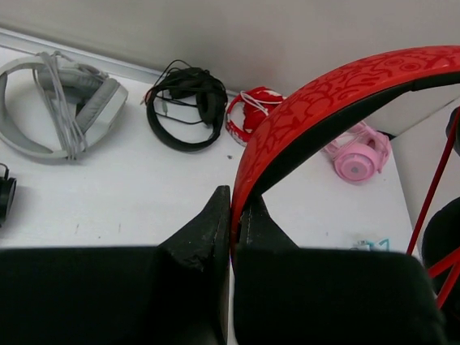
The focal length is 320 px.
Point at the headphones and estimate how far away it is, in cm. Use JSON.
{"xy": [66, 81], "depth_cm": 52.2}
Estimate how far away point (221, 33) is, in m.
0.63
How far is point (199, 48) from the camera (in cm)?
66.8
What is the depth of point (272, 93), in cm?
72.0
